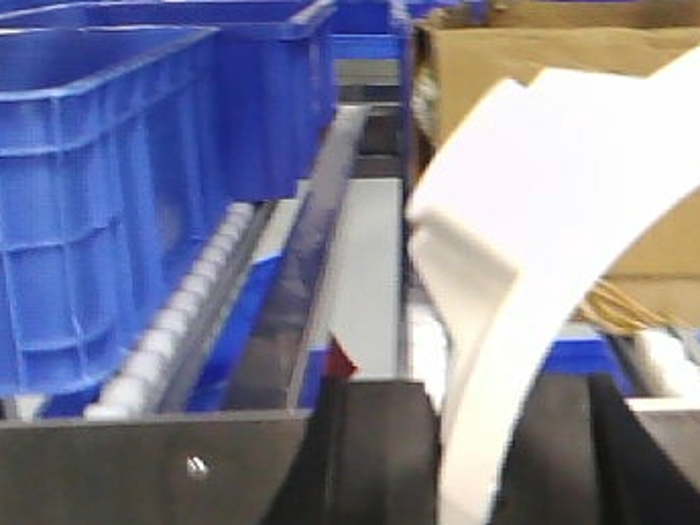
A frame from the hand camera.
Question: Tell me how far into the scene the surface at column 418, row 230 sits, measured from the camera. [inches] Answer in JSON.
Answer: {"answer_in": 4.7}

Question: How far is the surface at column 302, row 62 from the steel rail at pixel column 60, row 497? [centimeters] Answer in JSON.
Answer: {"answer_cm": 53.5}

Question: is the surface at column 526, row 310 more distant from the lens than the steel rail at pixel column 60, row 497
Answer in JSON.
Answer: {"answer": false}

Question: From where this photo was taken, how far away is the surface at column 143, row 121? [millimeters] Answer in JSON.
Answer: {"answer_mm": 640}

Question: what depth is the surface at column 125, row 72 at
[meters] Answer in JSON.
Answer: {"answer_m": 0.596}

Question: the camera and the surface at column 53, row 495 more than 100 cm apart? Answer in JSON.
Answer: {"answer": false}

